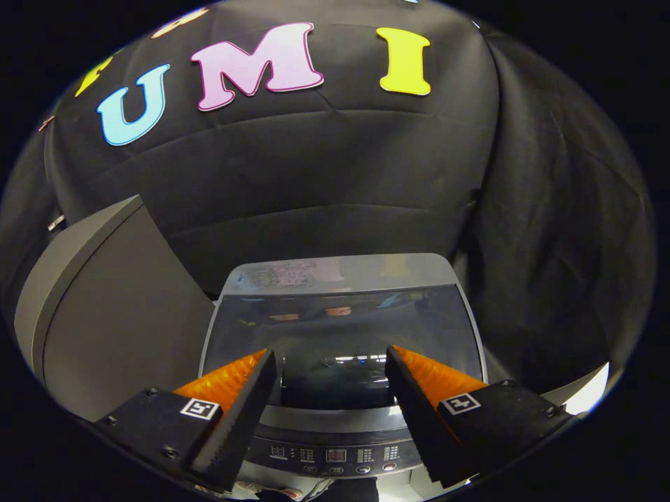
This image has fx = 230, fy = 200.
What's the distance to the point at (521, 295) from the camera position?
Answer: It's about 53.7 centimeters away.
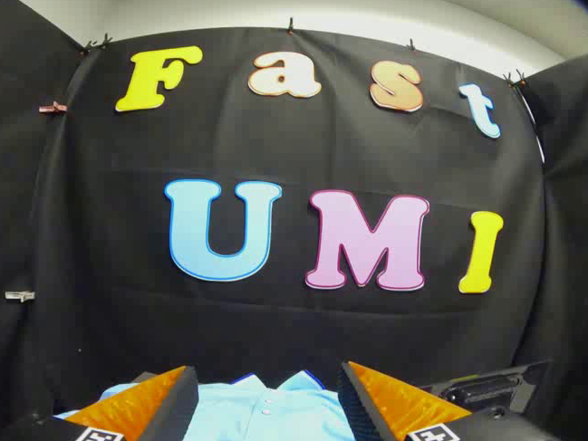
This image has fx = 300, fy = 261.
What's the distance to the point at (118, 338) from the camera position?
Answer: It's about 70.4 centimeters away.
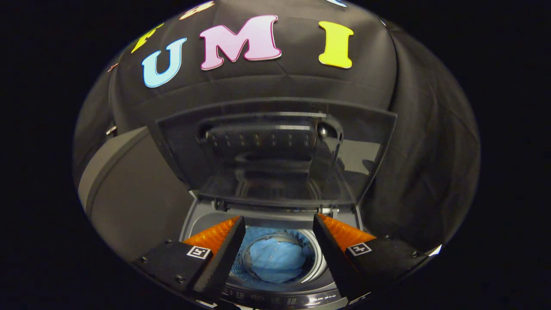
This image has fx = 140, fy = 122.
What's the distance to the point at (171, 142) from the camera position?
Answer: It's about 18.5 centimeters away.
